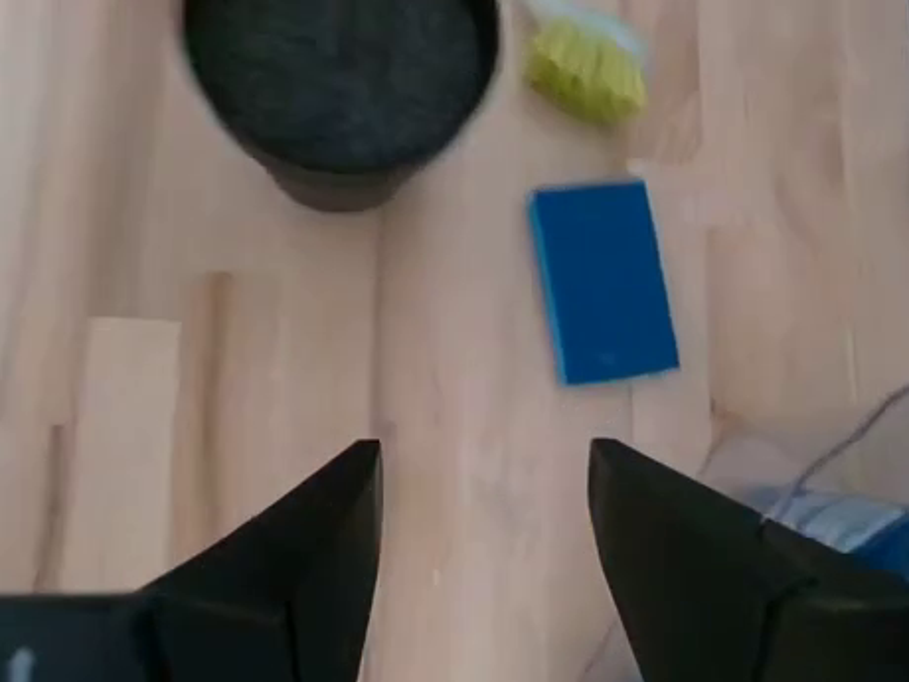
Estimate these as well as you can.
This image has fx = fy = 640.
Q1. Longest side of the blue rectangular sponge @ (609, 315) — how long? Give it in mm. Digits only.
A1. 103

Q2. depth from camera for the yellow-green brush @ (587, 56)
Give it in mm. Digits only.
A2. 330

